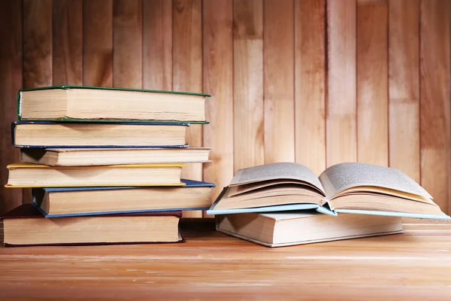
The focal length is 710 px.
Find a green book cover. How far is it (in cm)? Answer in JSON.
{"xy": [108, 88], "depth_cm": 78.7}
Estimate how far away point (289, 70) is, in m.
1.048
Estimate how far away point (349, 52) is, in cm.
104.8
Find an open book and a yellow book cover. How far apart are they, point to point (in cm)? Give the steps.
Open book: pixel (326, 192), depth: about 81.6 cm
Yellow book cover: pixel (95, 176), depth: about 78.3 cm
Gap in the image plane: about 26.0 cm
Depth gap = 81.6 - 78.3 = 3.3 cm
Distance = sqrt(gap in the image plane^2 + depth gap^2) = sqrt(26.0^2 + 3.3^2) = 26.2 cm
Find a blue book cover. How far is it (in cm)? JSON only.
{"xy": [317, 208], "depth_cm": 77.9}
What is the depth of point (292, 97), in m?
1.051
